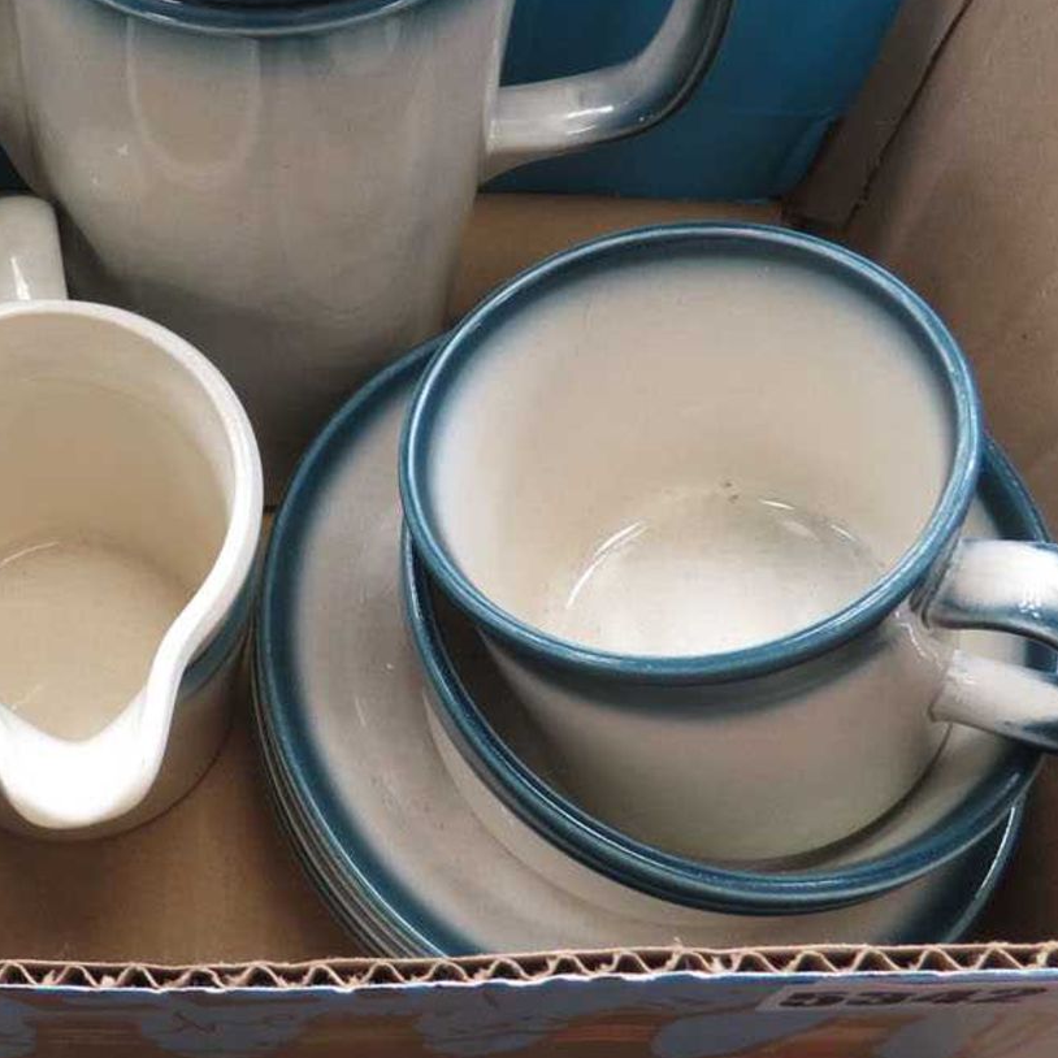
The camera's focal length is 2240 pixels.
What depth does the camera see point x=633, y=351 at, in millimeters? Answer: 413 millimeters
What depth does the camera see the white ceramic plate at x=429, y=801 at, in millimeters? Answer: 392 millimeters
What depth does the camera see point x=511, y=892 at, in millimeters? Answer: 379 millimeters
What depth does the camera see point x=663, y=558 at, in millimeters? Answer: 439 millimeters
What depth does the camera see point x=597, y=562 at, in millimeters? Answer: 439 millimeters
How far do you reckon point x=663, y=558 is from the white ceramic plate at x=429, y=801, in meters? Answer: 0.078 meters
